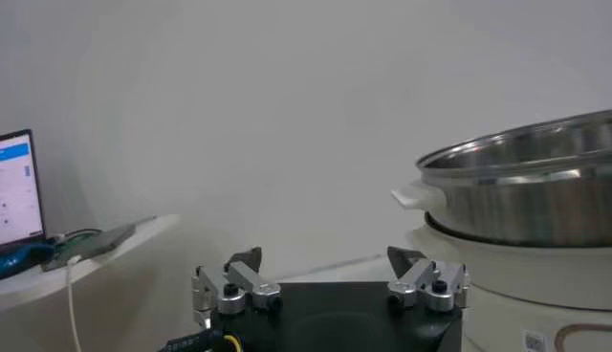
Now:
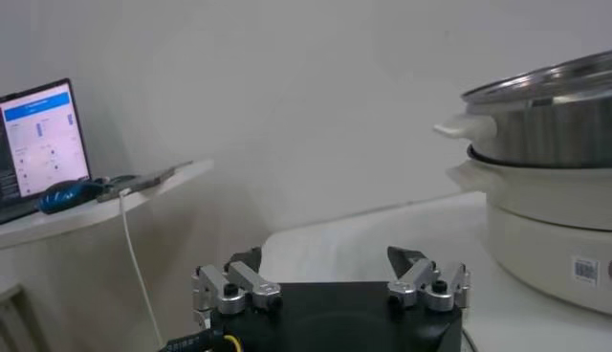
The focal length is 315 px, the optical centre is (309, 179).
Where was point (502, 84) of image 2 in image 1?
[453, 149]
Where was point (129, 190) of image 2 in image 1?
[79, 258]
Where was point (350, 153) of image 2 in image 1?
[318, 207]
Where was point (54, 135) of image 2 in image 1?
[8, 188]
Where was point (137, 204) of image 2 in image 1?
[86, 272]
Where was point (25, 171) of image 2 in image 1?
out of view
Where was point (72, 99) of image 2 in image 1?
[31, 149]
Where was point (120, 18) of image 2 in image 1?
[90, 71]
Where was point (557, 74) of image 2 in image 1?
[500, 140]
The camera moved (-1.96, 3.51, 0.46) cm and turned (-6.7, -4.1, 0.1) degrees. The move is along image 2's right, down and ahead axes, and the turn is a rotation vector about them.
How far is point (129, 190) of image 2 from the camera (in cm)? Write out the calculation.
In image 1: (79, 258)
Lens distortion: small
With the camera's turn undone = (79, 258) rotated by (6.7, 4.1, -0.1) degrees = (116, 217)
Disparity in y = 217 - 190 = 27 px
Pixels from centre = 217 - 179 = 38 px
Depth = (focal length * move down - pixels from centre * move ahead) / disparity = (315 * 3.51 - 38 * 0.46) / 27 = (1105.65 - 17.48) / 27 = 1088.17 / 27 = 40.3 cm
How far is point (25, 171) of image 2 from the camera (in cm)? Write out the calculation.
In image 1: out of view, so can't triangulate
Depth by eye ~ 69.2 cm
